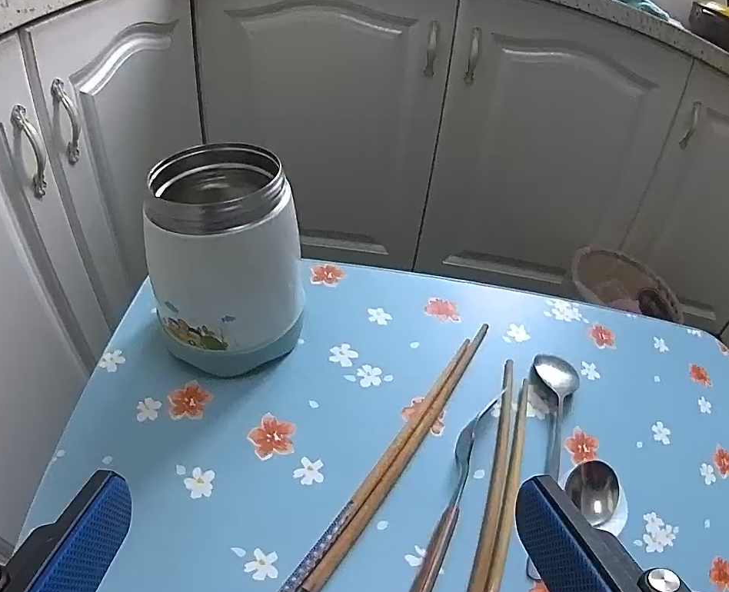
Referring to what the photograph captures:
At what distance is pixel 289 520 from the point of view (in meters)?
0.24

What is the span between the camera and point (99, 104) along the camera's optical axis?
505 millimetres

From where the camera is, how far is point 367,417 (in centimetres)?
30.0

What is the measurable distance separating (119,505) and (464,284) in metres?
0.35

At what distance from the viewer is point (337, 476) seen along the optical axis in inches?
10.51

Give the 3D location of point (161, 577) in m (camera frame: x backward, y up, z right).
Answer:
(-0.206, -0.151, -0.108)

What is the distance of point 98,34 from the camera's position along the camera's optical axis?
458 mm

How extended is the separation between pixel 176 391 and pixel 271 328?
8.0cm

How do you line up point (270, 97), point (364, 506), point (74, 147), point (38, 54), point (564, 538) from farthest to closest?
point (270, 97) > point (74, 147) > point (38, 54) > point (364, 506) > point (564, 538)

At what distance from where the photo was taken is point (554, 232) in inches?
38.28

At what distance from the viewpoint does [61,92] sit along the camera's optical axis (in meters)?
0.41

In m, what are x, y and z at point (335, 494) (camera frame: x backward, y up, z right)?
(-0.258, -0.115, -0.016)

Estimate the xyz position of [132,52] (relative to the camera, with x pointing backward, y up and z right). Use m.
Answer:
(-0.555, 0.359, -0.316)

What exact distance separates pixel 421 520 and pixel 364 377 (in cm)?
10.9

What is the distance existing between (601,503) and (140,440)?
11.62 inches

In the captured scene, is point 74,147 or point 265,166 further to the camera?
point 74,147

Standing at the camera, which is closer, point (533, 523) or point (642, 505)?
point (533, 523)

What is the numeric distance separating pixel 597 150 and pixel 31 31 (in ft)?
3.03

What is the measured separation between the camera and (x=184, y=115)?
0.78 m

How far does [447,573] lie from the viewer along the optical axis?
22.8cm

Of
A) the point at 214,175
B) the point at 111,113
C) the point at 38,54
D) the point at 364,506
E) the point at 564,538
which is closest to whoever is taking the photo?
the point at 564,538

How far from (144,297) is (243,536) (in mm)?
219

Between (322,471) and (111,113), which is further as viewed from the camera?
(111,113)
